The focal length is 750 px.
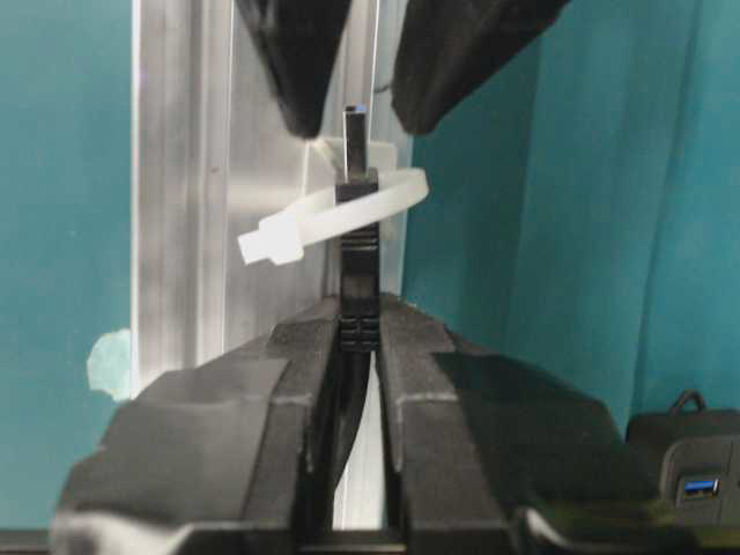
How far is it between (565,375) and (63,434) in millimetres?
142

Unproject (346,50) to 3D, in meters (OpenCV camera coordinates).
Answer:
(-0.005, -0.051, 0.156)

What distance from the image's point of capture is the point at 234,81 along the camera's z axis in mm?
153

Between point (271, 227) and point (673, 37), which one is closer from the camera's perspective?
point (271, 227)

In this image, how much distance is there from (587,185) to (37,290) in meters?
0.149

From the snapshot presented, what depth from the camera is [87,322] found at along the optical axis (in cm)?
18.0

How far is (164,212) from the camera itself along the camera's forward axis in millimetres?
155

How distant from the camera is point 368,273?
0.481ft

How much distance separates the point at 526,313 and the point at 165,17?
0.417 ft

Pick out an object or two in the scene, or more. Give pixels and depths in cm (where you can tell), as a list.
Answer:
- rail (186,174): 15.5 cm
- USB cable (360,295)
- ring (337,221)

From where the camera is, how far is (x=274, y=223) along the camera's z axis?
0.406 feet

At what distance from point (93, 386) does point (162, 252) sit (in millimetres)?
48

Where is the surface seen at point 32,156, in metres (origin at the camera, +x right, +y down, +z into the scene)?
(-0.075, -0.031, 0.167)

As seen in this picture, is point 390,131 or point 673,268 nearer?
point 390,131

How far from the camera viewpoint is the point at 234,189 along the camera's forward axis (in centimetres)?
15.8

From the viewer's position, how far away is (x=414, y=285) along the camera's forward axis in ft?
0.677

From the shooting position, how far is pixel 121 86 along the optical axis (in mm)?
169

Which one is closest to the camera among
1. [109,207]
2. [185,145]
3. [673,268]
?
[185,145]
